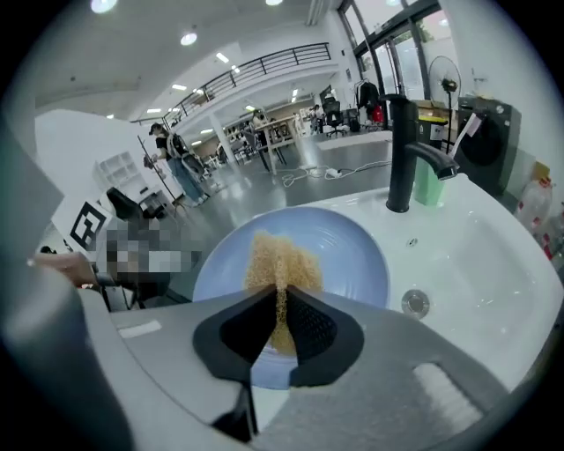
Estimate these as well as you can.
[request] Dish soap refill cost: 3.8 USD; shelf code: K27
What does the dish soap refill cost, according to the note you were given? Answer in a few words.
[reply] 3.8 USD
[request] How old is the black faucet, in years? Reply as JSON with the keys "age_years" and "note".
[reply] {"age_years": null, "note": "The faucet's age can't be told from the photo."}
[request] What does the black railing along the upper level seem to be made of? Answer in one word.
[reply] Metal
[request] how far away is pixel (392, 236) from the camera in this shot
Answer in mm.
[reply] Around 173 mm.
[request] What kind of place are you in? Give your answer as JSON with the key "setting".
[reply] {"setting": "a large indoor workspace with a high ceiling"}
[request] Estimate the distance from the camera to pixel (311, 159). Answer in mm.
[reply] Around 2052 mm.
[request] Given the sponge at (278, 260) and pixel (389, 168), return the one farther from the camera.
[reply] Pixel (389, 168).
